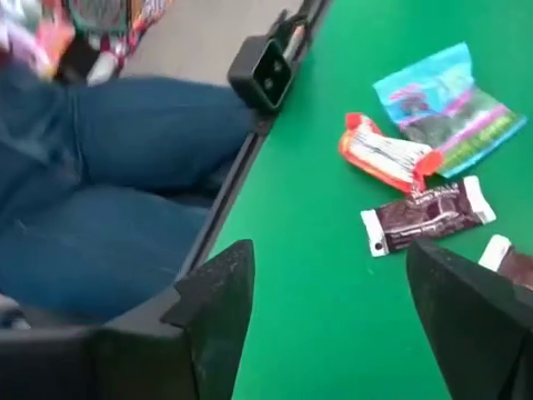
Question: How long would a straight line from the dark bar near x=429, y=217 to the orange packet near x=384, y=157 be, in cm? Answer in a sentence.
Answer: The distance of the dark bar near x=429, y=217 from the orange packet near x=384, y=157 is about 4.9 cm.

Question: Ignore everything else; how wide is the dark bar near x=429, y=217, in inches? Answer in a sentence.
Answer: Measured across, the dark bar near x=429, y=217 comes to 1.2 in.

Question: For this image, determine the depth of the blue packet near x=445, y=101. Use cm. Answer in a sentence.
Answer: Looking through the camera, the blue packet near x=445, y=101 is about 25.5 cm away.

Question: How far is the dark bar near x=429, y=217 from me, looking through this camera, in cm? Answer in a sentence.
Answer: Looking through the camera, the dark bar near x=429, y=217 is about 22.6 cm away.

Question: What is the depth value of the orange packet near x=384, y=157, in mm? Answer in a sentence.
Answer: The orange packet near x=384, y=157 appears at a camera distance of 244 mm.

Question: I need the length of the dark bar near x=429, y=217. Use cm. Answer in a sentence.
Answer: Judging from the image, the dark bar near x=429, y=217 is about 7.5 cm long.

